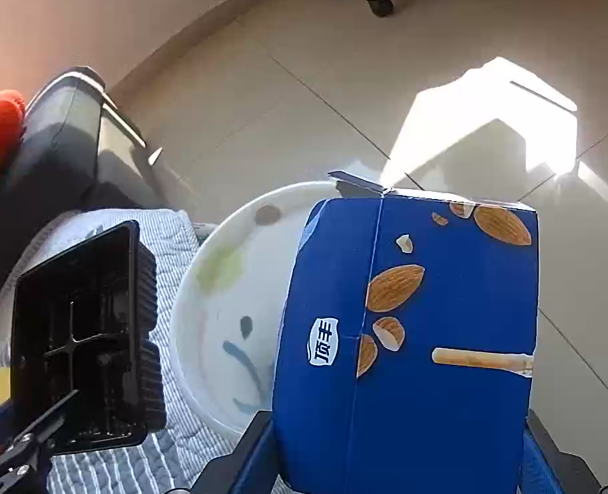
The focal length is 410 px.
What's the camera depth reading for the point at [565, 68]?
24.9 inches
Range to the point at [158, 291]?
14.9 inches
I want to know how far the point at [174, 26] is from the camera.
53.0 inches
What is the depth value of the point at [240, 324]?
13.5 inches
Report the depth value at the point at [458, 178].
23.8 inches
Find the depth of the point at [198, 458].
10.6 inches
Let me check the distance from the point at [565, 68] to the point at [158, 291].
31.0 inches
